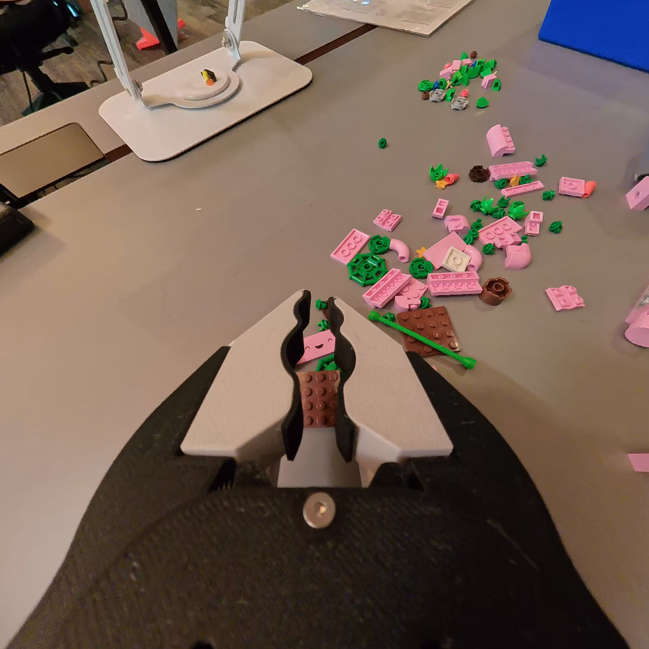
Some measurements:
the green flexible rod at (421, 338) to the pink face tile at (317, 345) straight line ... 6 cm
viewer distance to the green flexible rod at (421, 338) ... 17 cm
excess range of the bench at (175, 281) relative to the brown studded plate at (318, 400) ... 5 cm
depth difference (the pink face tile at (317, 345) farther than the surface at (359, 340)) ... 8 cm
